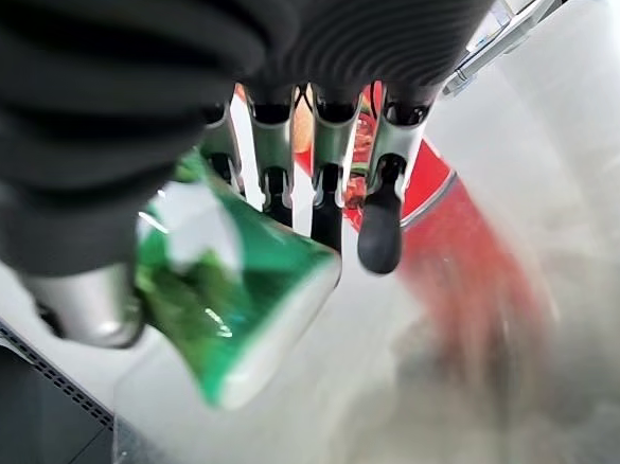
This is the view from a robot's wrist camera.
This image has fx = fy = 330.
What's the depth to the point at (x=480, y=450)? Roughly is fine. 0.14 m
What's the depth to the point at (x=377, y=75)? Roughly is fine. 0.08 m
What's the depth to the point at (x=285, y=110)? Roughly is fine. 0.12 m
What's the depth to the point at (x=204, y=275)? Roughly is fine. 0.08 m
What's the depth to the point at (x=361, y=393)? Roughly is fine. 0.19 m
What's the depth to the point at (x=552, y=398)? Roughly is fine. 0.13 m
